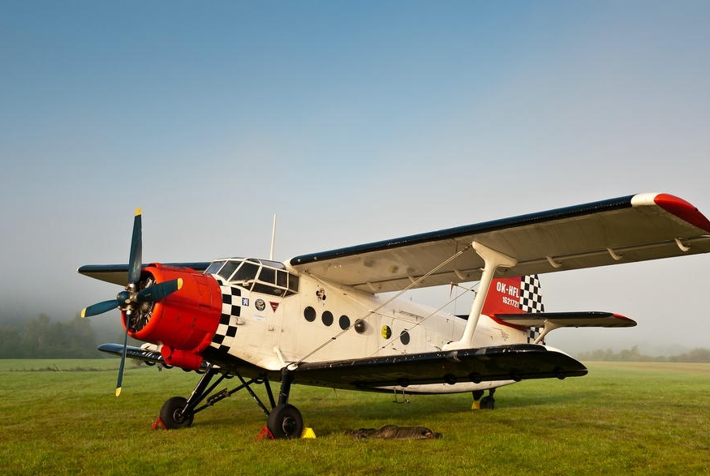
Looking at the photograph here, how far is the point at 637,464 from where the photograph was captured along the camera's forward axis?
21.4 feet

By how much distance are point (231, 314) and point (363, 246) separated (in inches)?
101

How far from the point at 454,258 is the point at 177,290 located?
4660 mm

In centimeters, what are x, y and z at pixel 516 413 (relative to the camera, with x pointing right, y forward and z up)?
(372, 1167, -404)

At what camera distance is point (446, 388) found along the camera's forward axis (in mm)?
11876

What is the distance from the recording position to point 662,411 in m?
11.7

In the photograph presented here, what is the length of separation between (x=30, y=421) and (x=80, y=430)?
68.8 inches

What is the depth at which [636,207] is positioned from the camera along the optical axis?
6.69m

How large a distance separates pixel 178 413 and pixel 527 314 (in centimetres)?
868

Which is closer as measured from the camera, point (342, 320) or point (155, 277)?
point (155, 277)

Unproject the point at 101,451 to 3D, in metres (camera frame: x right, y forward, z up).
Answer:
(-3.50, 7.00, -2.94)

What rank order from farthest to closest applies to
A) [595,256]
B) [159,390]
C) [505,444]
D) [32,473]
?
[159,390] → [595,256] → [505,444] → [32,473]

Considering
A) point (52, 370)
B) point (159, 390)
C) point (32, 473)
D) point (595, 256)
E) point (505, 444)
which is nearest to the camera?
point (32, 473)

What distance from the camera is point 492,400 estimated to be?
1296 centimetres

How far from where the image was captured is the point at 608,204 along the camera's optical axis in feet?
22.7

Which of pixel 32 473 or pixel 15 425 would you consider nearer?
pixel 32 473

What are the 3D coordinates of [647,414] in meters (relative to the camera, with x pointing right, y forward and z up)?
(6.46, 11.20, -3.92)

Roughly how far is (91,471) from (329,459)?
2.79 meters

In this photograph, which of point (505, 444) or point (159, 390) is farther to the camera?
point (159, 390)

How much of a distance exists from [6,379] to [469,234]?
62.7 feet

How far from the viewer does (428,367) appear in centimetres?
798

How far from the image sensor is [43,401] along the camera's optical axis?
12930 mm

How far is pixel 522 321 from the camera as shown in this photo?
13606 millimetres
